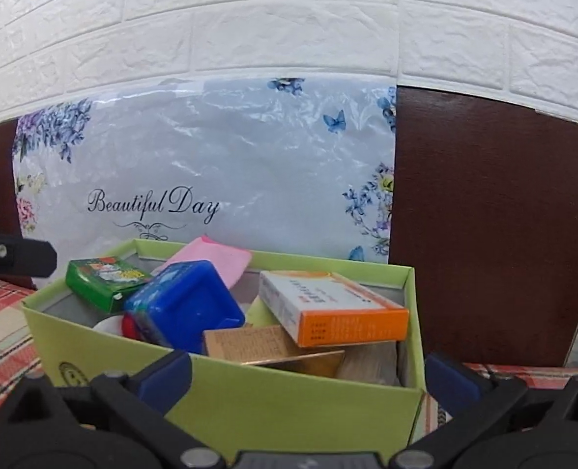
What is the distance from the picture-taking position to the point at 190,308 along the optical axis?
0.705ft

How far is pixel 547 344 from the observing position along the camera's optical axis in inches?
11.04

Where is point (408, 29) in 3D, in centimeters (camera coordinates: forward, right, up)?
(27.7, 10.3, 18.6)

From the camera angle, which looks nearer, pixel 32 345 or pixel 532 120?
pixel 532 120

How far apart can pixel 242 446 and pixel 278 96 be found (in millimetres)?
269

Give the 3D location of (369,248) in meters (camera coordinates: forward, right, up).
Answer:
(0.309, 0.069, -0.012)

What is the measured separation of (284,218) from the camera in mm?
321

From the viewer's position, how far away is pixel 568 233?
10.10 inches

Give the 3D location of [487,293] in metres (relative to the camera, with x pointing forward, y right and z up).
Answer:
(0.289, 0.177, -0.050)

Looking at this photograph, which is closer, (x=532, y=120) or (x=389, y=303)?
(x=389, y=303)

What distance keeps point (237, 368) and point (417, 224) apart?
197 mm

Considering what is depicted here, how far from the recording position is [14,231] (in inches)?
16.97

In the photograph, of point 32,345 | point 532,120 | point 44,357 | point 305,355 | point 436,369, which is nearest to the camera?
point 436,369

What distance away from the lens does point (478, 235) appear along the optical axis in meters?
0.28

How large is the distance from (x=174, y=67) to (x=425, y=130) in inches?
9.97

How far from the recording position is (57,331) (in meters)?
0.21

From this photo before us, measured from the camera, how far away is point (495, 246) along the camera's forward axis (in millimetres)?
279

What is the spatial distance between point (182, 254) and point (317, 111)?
167 mm

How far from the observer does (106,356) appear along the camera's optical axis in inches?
7.79

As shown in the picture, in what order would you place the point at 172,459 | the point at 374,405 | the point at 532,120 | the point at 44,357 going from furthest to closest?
the point at 532,120, the point at 44,357, the point at 374,405, the point at 172,459

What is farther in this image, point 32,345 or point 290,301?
point 32,345

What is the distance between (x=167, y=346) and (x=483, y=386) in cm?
17.8

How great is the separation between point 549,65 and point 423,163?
16.7 cm
